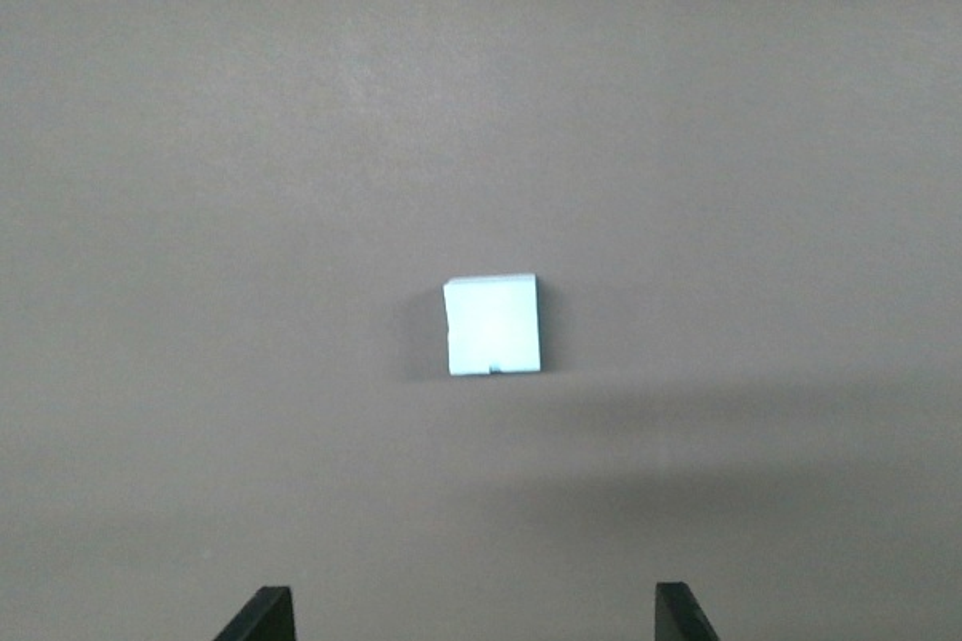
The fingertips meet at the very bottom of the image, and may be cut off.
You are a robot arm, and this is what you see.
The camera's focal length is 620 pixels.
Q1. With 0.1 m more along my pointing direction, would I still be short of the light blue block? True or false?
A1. True

